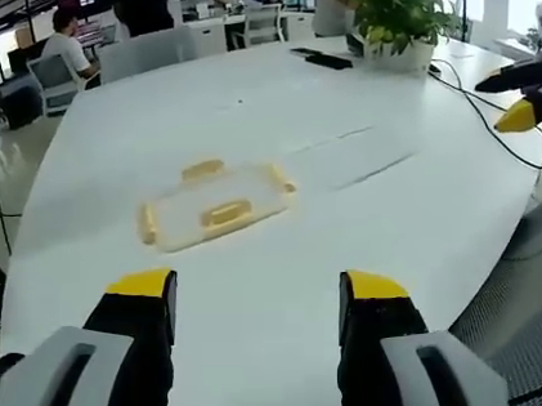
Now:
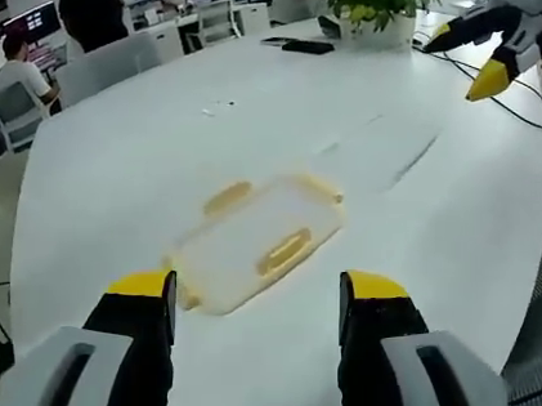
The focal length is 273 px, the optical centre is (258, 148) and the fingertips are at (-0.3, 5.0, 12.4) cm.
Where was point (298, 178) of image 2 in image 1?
[262, 167]
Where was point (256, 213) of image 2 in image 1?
[220, 187]
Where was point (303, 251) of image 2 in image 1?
[243, 219]
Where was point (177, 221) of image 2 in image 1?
[161, 182]
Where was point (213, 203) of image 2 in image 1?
[189, 171]
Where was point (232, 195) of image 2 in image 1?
[205, 168]
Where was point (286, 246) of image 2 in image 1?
[226, 209]
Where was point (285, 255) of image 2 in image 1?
[225, 217]
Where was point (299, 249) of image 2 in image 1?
[239, 215]
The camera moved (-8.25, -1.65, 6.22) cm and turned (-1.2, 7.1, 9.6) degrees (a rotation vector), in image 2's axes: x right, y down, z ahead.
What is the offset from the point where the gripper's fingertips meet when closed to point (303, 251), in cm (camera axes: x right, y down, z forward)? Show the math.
Same point in image 1: (243, 219)
Lens distortion: small
Without the rotation = (243, 219) rotated by (1.2, -7.1, -9.6) degrees = (221, 218)
Parallax in x = 221 − 303 = -82 px
Pixels from centre = 221 − 258 = -37 px
Depth = (focal length × move right − pixels from centre × move ahead) ÷ parallax = (273 × (-8.25) − (-37) × 6.22) ÷ (-82) = (-2252.25 − (-230.14)) ÷ (-82) = -2022.11 ÷ (-82) = 24.7 cm
Right of the camera ≈ 4.3 cm
Down from the camera ≈ 9.9 cm
Offset = (right, down, depth) − fingertips = (4.3, 9.9, 24.7) − (-0.3, 5.0, 12.4) = (4.6, 4.9, 12.3) cm
If I closed now, would that point be between the fingertips? no
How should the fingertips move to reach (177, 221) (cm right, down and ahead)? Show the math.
Same point in image 1: (161, 182)
Lens distortion: small
Without the rotation = (161, 182) rotated by (1.2, -7.1, -9.6) degrees = (129, 197)
Parallax in x = 129 − 177 = -48 px
Pixels from centre = 129 − 258 = -129 px
Depth = (focal length × move right − pixels from centre × move ahead) ÷ parallax = (273 × (-8.25) − (-129) × 6.22) ÷ (-48) = (-2252.25 − (-802.38)) ÷ (-48) = -1449.87 ÷ (-48) = 30.2 cm
Right of the camera ≈ -9.5 cm
Down from the camera ≈ 8.5 cm
Offset = (right, down, depth) − fingertips = (-9.5, 8.5, 30.2) − (-0.3, 5.0, 12.4) = (-9.2, 3.5, 17.8) cm
If I closed now, would that point be between the fingertips? no
